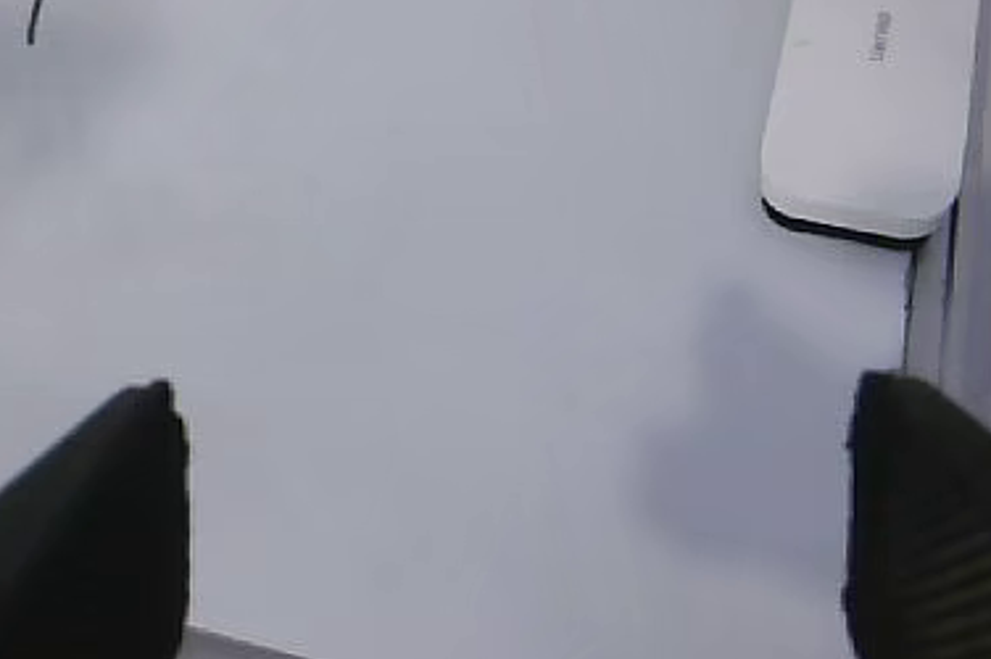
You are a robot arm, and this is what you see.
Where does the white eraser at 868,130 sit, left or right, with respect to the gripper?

right

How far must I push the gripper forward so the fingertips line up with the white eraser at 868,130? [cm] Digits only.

28.1

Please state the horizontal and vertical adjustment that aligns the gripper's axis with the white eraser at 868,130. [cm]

right 11.8; down 8.1

